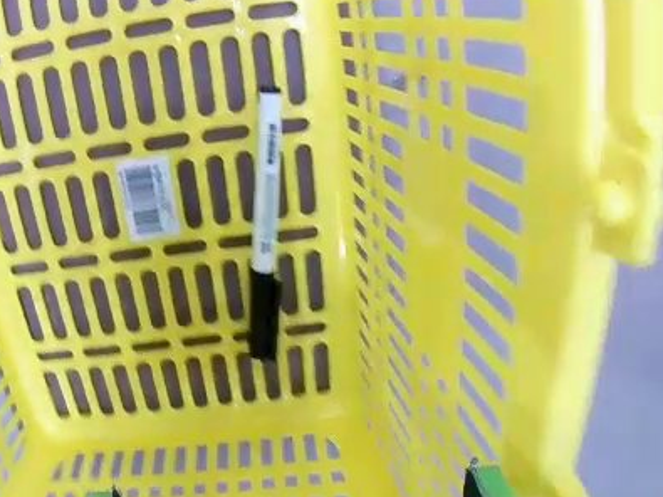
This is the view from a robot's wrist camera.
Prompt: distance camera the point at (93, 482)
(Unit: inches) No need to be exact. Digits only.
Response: 12

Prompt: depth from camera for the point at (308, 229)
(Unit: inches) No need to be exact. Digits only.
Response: 12

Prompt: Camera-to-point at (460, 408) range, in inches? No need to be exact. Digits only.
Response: 7

